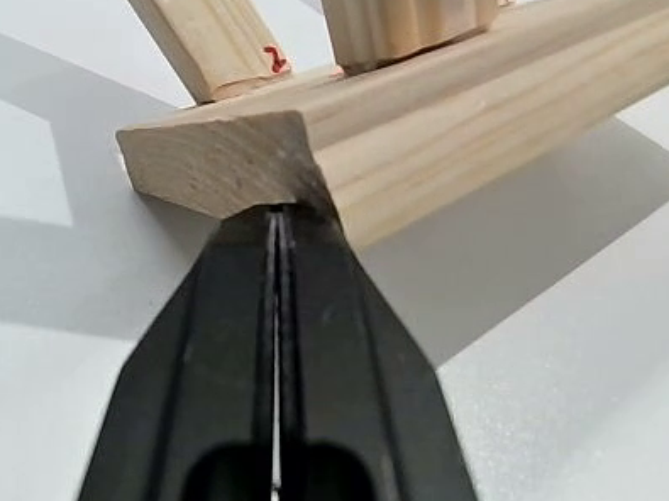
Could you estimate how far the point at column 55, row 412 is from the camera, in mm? 137 mm
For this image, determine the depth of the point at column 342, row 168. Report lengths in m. 0.088 m
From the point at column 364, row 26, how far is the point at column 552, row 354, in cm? 12.5 cm
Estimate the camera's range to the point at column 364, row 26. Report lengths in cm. 11.6 cm
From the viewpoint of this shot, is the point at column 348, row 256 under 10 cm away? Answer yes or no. yes
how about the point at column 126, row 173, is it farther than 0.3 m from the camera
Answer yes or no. no
